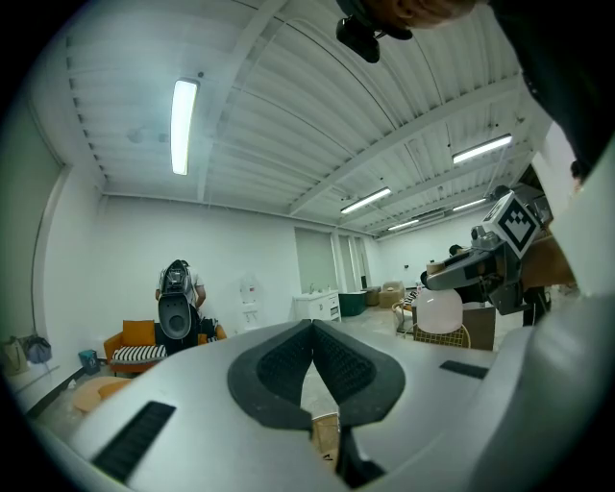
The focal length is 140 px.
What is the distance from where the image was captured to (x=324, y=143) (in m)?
1.708

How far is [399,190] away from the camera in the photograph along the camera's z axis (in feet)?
10.172

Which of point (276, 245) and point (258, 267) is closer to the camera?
point (258, 267)

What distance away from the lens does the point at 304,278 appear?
3.465 metres

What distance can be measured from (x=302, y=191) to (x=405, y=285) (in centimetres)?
518.9

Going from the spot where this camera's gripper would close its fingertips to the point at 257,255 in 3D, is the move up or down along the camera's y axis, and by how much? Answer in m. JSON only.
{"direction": "down", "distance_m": 0.115}

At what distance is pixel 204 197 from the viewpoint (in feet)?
7.223

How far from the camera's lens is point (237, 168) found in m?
1.917

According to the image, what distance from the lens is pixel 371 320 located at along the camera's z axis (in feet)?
9.801

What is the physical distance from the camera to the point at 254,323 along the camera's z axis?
2.124 meters

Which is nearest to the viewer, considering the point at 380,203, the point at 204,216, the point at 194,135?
the point at 194,135

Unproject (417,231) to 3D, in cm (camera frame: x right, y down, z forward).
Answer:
(409.5, -60.0, 483.0)

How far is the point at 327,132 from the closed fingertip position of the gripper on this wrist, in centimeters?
206.2

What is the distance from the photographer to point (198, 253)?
83.51 inches

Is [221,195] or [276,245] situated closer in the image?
[221,195]

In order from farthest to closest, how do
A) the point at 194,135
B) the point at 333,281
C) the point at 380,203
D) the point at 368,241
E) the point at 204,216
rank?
the point at 368,241, the point at 333,281, the point at 380,203, the point at 204,216, the point at 194,135

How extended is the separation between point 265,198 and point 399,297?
13.862 ft

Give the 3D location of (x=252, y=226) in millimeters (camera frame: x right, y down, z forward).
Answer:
(-1207, -426, 2895)

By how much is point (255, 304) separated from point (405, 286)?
5.420 metres

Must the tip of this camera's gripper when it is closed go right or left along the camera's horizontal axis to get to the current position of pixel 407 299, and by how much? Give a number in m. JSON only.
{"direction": "right", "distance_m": 1.907}

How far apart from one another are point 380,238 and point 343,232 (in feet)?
5.460

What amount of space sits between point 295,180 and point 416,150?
2.109 m

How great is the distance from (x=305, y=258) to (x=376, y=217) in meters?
2.810

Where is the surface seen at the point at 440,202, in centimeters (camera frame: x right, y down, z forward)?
(408.0, -139.8, 356.6)

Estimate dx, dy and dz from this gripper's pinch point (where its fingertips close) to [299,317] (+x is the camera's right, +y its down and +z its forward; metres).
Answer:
(-0.242, 1.458, 2.809)

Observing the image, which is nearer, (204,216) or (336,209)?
(204,216)

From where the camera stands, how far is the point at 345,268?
459.7cm
